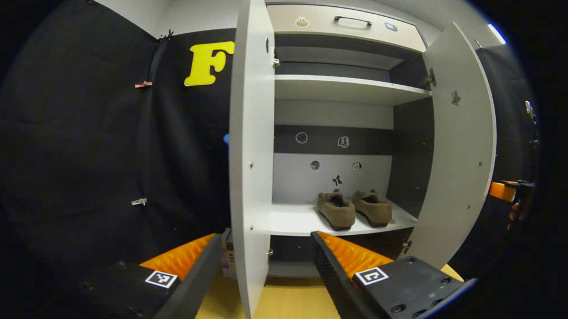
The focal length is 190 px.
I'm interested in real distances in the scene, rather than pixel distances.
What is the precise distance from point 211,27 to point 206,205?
1271mm

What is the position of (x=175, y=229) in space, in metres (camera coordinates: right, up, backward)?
(-0.651, -0.509, -0.908)

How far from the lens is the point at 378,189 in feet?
2.377

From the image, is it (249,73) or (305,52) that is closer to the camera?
(249,73)

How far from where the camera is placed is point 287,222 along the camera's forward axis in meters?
0.512

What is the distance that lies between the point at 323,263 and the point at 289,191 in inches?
24.99

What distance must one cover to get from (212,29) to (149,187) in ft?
3.859

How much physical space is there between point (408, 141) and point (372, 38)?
0.417 m

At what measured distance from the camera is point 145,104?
2.560 feet

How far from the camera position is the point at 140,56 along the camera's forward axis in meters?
0.642

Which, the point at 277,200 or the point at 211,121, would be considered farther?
the point at 211,121

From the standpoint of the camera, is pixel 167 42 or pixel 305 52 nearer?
pixel 305 52

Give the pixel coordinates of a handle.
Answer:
(353, 20)

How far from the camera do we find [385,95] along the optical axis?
523 millimetres

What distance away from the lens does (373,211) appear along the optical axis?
0.469 meters

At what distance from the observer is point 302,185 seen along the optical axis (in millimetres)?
733

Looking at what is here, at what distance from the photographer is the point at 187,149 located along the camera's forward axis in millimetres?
892

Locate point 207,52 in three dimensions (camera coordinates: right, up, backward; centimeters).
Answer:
(-43.1, 70.5, -82.9)
